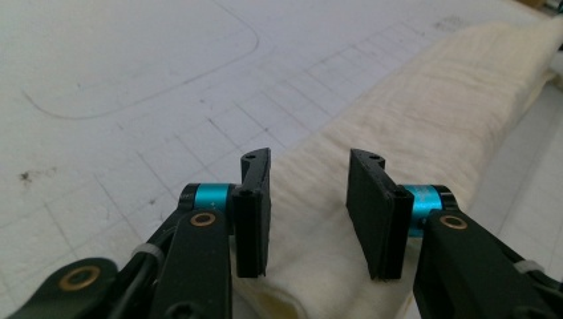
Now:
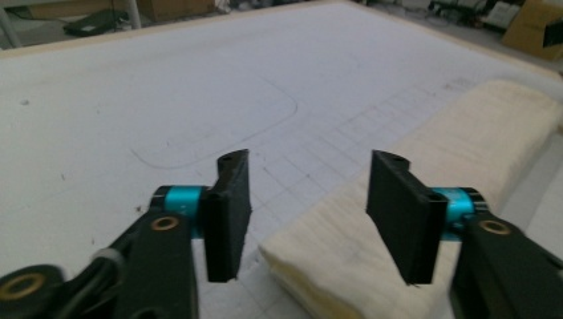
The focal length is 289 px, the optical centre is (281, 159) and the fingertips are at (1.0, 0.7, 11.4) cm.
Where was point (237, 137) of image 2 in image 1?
[176, 78]
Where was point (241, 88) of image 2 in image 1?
[187, 16]
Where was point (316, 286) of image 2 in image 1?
[270, 285]
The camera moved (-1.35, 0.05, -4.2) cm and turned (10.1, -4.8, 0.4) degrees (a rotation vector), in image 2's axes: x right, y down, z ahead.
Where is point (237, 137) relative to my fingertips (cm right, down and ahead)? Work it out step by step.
Match in image 1: (176, 78)
Lens distortion: small
Corrected for the turn = (176, 78) rotated by (-10.1, 4.8, -0.4) degrees = (205, 133)
Shift in x = 205 - 237 = -32 px
Pixels from centre = 205 - 281 = -76 px
Depth = (focal length * move right - pixels from centre * move ahead) / shift = (289 * (-1.35) - (-76) * (-4.2)) / (-32) = (-390.15 - 319.2) / (-32) = -709.35 / (-32) = 22.2 cm
Right of the camera = (x - centre x) * depth / focal length = (237 - 281) * 22.2 / 289 = -3.4 cm
Down from the camera = (y - centre y) * depth / focal length = (137 - 159) * 22.2 / 289 = -1.7 cm
Offset = (right, down, depth) - fingertips = (-3.4, -1.7, 22.2) - (1.0, 0.7, 11.4) = (-4.4, -2.4, 10.8) cm
If I closed now, would that point be between the fingertips? no
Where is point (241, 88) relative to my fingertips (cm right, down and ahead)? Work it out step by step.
Match in image 1: (187, 16)
Lens distortion: small
Corrected for the turn = (187, 16) rotated by (-10.1, 4.8, -0.4) degrees = (218, 78)
Shift in x = 218 - 241 = -23 px
Pixels from centre = 218 - 281 = -63 px
Depth = (focal length * move right - pixels from centre * move ahead) / shift = (289 * (-1.35) - (-63) * (-4.2)) / (-23) = (-390.15 - 264.6) / (-23) = -654.75 / (-23) = 28.5 cm
Right of the camera = (x - centre x) * depth / focal length = (241 - 281) * 28.5 / 289 = -3.9 cm
Down from the camera = (y - centre y) * depth / focal length = (88 - 159) * 28.5 / 289 = -7.0 cm
Offset = (right, down, depth) - fingertips = (-3.9, -7.0, 28.5) - (1.0, 0.7, 11.4) = (-4.9, -7.7, 17.1) cm
If I closed now, would that point be between the fingertips? no
